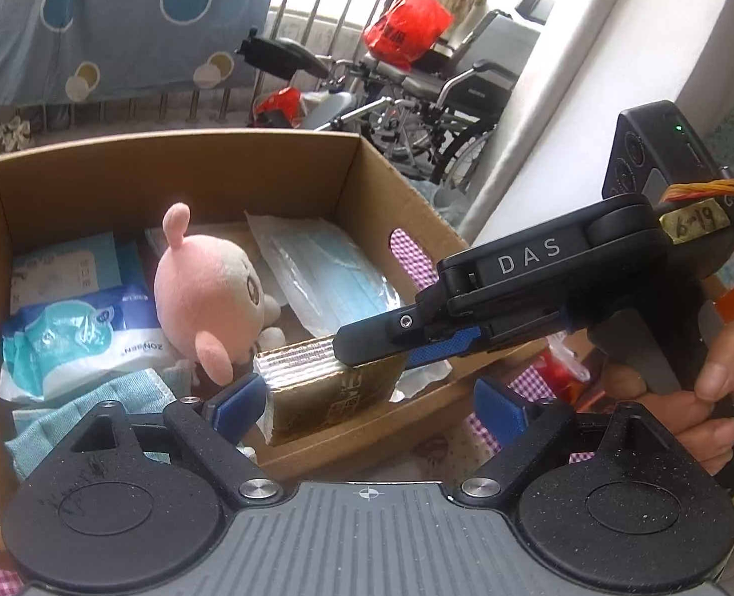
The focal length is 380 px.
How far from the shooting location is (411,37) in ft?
3.455

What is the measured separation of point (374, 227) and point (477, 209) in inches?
31.56

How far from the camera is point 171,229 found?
0.680 feet

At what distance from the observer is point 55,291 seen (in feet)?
0.709

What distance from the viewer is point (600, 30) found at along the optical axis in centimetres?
62.2

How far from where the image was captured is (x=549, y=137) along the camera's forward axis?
849 mm

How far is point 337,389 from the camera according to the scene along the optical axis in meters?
0.170

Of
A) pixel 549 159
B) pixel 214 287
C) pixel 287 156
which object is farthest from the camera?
pixel 549 159

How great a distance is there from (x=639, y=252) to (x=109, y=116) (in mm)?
1760

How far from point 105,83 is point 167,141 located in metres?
1.354

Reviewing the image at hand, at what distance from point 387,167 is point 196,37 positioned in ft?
4.404

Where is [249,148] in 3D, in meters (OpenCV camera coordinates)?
(-0.105, -0.133, 0.305)

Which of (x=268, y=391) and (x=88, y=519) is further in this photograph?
(x=268, y=391)

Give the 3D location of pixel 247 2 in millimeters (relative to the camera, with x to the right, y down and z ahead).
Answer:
(-471, -1145, 1068)

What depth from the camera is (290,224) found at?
374 mm

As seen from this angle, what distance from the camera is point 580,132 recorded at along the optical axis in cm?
76.7

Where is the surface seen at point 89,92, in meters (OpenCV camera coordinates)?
(-1.100, -0.801, 1.004)

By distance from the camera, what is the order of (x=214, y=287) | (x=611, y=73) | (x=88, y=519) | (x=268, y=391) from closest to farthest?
(x=88, y=519) → (x=268, y=391) → (x=214, y=287) → (x=611, y=73)

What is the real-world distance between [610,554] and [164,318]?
0.773 feet

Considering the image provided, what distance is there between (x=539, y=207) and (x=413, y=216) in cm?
75.3

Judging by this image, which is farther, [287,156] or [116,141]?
[287,156]

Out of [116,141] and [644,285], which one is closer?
[644,285]

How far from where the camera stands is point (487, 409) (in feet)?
0.385
